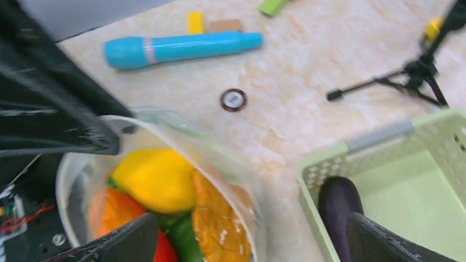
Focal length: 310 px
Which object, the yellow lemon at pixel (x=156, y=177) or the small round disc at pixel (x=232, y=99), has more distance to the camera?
The small round disc.
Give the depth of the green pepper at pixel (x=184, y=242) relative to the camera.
10 inches.
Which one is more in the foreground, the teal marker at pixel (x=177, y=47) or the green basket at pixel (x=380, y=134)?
The green basket.
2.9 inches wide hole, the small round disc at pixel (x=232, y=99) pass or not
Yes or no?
Yes.
